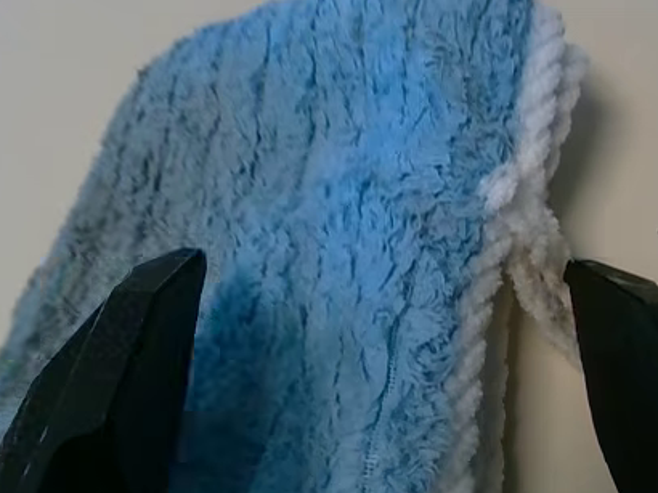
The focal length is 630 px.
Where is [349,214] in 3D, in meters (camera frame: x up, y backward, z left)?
(0.006, -0.125, -0.004)

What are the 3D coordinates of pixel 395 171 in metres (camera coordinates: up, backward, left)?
(0.015, -0.123, -0.013)

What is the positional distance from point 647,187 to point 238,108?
3.72 inches

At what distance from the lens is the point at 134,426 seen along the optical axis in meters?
0.082

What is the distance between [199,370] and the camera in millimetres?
126

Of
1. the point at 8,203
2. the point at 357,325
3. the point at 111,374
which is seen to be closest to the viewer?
the point at 111,374

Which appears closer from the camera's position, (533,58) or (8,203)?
(533,58)

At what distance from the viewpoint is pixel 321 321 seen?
12.1cm

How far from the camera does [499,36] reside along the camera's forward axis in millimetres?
121

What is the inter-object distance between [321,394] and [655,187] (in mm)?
89

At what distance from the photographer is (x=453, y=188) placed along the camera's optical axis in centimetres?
11.7

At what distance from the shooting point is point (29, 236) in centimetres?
19.8

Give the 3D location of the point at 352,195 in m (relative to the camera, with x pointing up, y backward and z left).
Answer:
(0.010, -0.125, -0.005)

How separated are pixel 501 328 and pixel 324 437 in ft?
0.144

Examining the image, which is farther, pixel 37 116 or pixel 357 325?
pixel 37 116

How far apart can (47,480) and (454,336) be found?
0.223ft

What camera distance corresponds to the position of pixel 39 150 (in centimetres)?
22.3

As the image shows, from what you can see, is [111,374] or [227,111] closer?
[111,374]

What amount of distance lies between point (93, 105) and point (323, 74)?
4.94 inches

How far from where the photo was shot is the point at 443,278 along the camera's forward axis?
11.4cm

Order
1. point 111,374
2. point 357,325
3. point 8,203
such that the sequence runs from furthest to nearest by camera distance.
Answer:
1. point 8,203
2. point 357,325
3. point 111,374

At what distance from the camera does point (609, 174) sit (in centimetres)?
14.6
